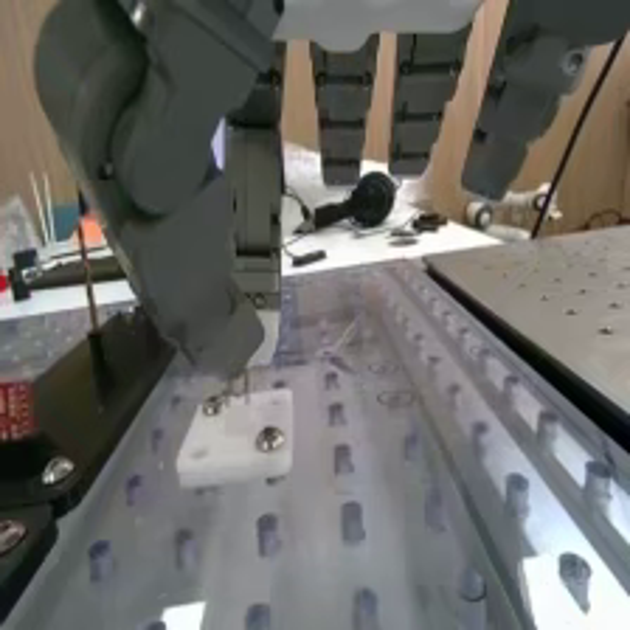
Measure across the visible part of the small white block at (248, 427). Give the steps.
Actual size ≈ 3.9 cm
Edges: (186, 433), (289, 424)
Size in pixels = √((289 − 186)² + (433 − 424)²) = 103 px
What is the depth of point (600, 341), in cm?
18.3
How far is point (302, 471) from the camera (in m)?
0.133
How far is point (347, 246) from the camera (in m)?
0.787
